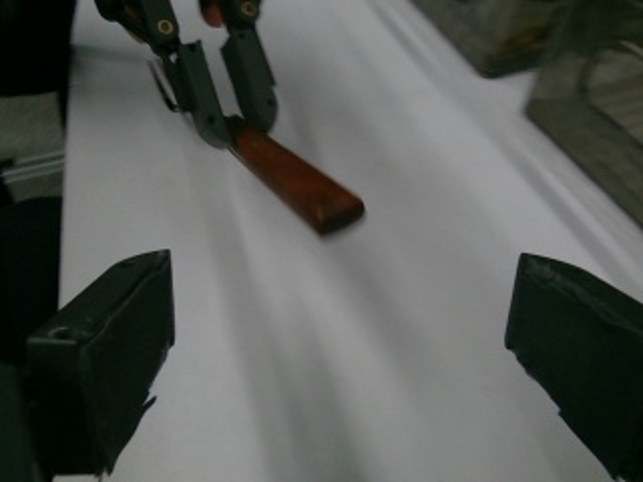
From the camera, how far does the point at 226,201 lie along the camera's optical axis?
0.742ft

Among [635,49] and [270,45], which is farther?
[270,45]

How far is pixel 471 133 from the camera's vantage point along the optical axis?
0.826 feet

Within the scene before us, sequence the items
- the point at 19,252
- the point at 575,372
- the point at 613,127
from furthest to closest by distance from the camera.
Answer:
the point at 19,252, the point at 613,127, the point at 575,372

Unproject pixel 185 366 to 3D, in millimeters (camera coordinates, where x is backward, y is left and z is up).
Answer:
(-172, 55, -50)

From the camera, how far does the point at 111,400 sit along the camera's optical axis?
0.07 meters

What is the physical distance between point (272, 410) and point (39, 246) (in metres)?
0.23

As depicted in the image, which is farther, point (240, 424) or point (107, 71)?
point (107, 71)

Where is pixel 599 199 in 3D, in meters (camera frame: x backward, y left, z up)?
(-0.219, -0.135, 0.020)

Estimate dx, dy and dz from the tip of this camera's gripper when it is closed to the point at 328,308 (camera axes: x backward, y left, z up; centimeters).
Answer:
(-7.4, 0.0, -2.2)

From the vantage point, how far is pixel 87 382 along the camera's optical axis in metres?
0.06

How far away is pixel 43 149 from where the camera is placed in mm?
966

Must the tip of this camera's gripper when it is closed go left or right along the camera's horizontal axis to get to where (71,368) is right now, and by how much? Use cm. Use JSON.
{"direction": "left", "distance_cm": 3.8}

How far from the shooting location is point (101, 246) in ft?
0.69

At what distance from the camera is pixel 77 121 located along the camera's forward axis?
0.893 ft

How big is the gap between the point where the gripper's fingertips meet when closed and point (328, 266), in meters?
0.09

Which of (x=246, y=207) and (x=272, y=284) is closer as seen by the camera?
(x=272, y=284)

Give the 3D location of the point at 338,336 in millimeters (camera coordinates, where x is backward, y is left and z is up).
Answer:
(-179, -7, -39)

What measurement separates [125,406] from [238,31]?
0.15m

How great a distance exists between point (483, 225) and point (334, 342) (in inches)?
3.64

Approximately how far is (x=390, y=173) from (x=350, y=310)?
0.08 meters

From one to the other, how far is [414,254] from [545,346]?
0.383ft

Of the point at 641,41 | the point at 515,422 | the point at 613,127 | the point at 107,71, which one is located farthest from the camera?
the point at 107,71

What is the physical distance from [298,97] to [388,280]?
0.472 ft

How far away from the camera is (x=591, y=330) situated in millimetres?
76

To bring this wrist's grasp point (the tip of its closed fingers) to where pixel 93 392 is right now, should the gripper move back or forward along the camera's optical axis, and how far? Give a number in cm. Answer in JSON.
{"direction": "back", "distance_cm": 5.1}

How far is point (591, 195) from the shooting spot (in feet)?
0.72
